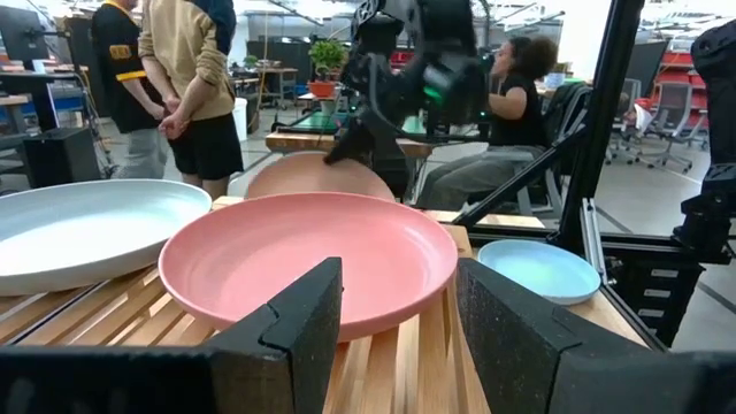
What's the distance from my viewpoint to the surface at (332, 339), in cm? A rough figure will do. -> Maybe 9 centimeters.
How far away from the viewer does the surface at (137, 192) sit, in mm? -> Depth: 378 millimeters.
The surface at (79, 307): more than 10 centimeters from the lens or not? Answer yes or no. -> Yes
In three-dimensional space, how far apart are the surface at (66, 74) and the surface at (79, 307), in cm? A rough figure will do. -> It comes to 449 centimeters.
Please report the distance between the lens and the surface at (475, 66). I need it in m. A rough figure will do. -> Roughly 0.43 meters from the viewpoint.
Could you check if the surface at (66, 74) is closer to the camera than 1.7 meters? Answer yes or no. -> No
